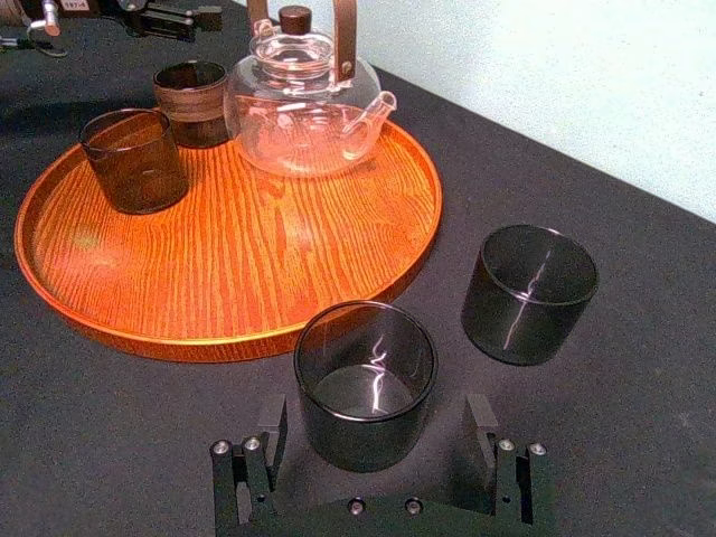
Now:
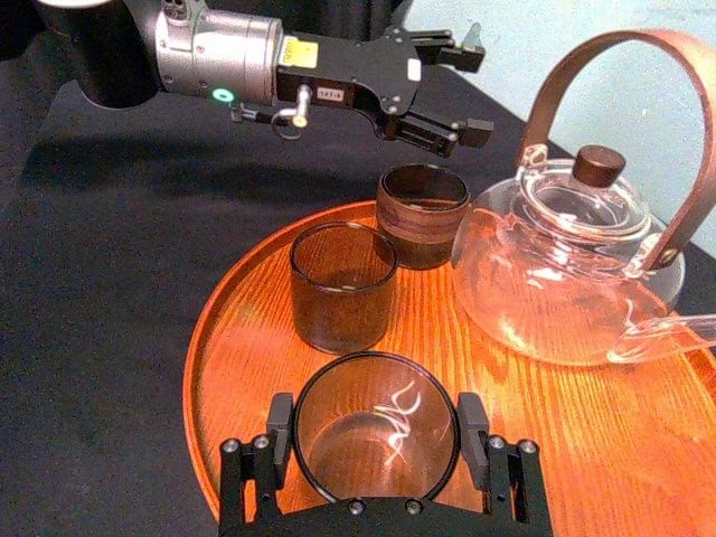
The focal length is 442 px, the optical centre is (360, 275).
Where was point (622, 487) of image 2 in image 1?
[363, 230]
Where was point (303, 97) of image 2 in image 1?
[49, 9]
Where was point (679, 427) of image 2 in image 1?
[401, 191]
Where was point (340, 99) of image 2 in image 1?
[86, 8]
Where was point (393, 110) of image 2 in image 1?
[132, 7]
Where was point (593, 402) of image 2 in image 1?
[346, 192]
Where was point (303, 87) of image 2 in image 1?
[46, 0]
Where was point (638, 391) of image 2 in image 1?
[376, 178]
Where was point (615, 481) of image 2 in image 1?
[359, 229]
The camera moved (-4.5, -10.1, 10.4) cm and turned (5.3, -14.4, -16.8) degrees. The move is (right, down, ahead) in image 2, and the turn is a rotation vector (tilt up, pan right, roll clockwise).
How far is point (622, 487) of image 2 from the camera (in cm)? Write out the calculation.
Same point in image 1: (363, 230)
Lens distortion: small
With the camera's turn undone = (363, 230) rotated by (-5.3, 14.4, 16.8) degrees = (482, 289)
Shift in y = 289 - 487 = -198 px
Pixels from centre = 289 - 275 = 14 px
Depth = (focal length * move down - pixels from centre * move ahead) / shift = (442 * (-10.1) - 14 * 10.4) / (-198) = (-4464.2 - 145.6) / (-198) = -4609.8 / (-198) = 23.3 cm
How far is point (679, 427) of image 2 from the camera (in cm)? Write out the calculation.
Same point in image 1: (401, 191)
Lens distortion: small
With the camera's turn undone = (401, 191) rotated by (-5.3, 14.4, 16.8) degrees = (534, 261)
Shift in y = 261 - 427 = -166 px
Pixels from centre = 261 - 275 = -14 px
Depth = (focal length * move down - pixels from centre * move ahead) / shift = (442 * (-10.1) - (-14) * 10.4) / (-166) = (-4464.2 - (-145.6)) / (-166) = -4318.6 / (-166) = 26.0 cm
